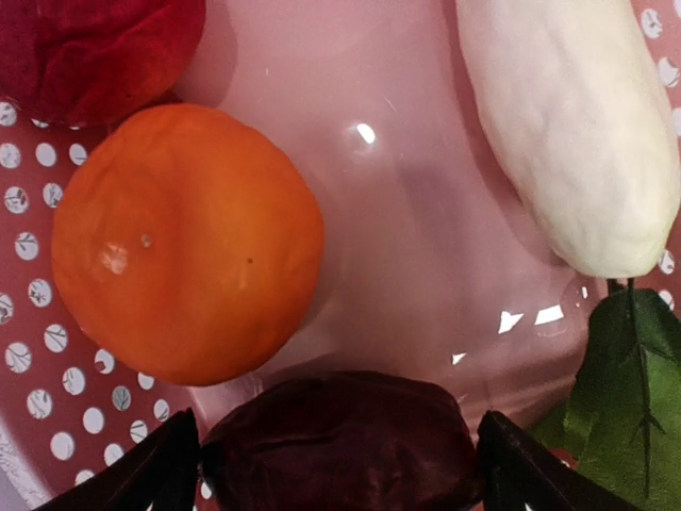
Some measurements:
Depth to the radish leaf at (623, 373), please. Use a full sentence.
The radish leaf at (623, 373) lies at roughly 76 mm from the camera.

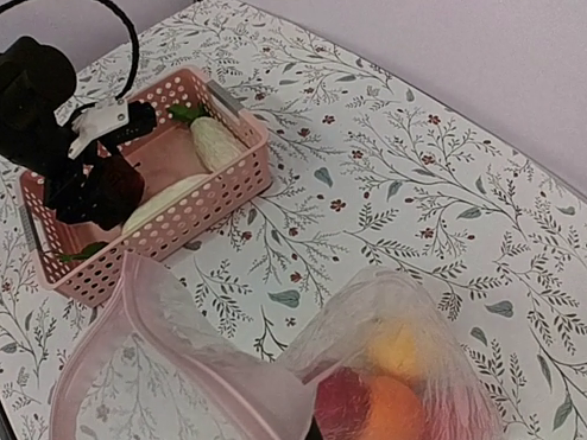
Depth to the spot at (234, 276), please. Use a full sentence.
The spot at (234, 276) lies at roughly 433 mm from the camera.

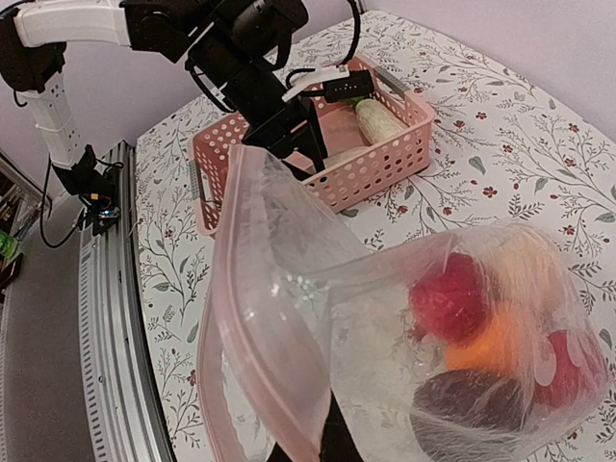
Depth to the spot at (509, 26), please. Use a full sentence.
The spot at (509, 26) lies at roughly 399 mm from the camera.

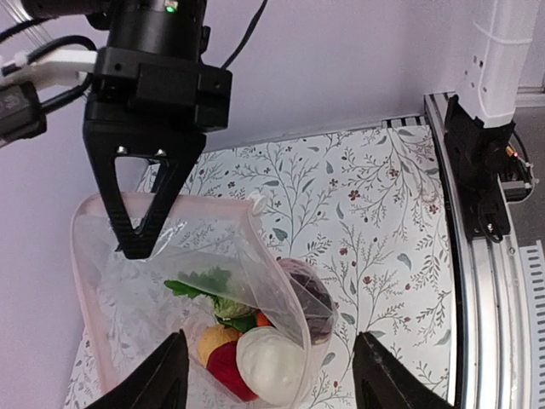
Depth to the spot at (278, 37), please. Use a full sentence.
The spot at (278, 37) lies at roughly 460 mm from the camera.

